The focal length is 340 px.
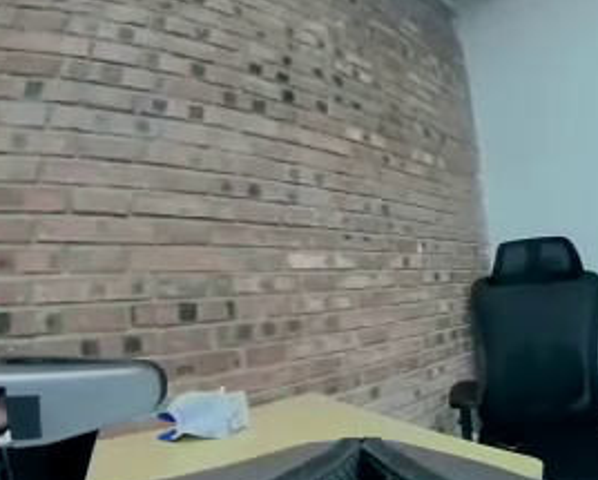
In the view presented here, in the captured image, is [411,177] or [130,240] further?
[411,177]

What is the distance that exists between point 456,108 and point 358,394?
4.348 ft

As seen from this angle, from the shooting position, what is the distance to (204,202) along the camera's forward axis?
0.785 m

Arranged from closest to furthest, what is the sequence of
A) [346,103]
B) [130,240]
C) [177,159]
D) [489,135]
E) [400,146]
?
[130,240]
[177,159]
[346,103]
[400,146]
[489,135]

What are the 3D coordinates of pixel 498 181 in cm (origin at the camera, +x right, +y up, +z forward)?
(91.2, 28.9, 138.0)

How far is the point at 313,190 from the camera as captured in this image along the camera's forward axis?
0.944 m

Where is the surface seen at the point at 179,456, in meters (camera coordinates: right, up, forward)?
(-0.219, -0.364, 0.512)

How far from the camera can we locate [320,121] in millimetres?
992

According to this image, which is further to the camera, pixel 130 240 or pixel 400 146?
pixel 400 146

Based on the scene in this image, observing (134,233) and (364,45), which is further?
(364,45)

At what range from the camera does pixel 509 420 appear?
978 millimetres

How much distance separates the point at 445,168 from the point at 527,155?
16.06 inches

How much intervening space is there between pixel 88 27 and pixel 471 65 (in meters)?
1.657

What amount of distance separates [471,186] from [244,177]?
42.41 inches

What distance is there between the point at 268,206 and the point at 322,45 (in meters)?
0.593

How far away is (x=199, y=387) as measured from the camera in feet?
2.329

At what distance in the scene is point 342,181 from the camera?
39.51 inches

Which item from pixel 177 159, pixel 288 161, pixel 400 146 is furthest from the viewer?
pixel 400 146

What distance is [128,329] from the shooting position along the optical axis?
26.03 inches

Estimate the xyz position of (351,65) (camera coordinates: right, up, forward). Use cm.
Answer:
(16.3, 60.4, 109.8)

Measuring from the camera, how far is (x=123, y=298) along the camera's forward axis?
667 millimetres

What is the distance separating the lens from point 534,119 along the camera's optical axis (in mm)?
1232

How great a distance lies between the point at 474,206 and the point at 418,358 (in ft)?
2.490
